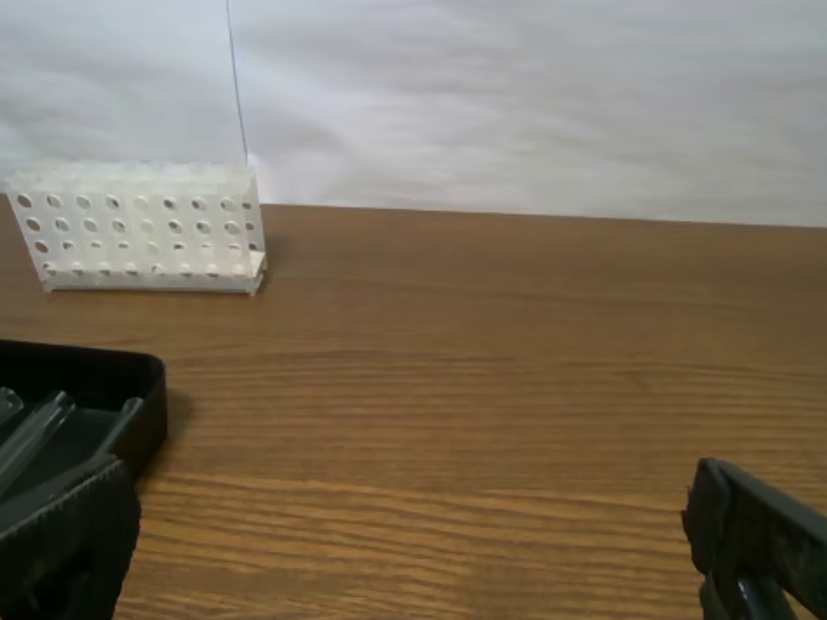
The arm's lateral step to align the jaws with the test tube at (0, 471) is 22.1 centimetres left.
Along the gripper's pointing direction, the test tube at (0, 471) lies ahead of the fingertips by 14.9 centimetres.
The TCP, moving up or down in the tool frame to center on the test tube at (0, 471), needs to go 14.1 centimetres down.
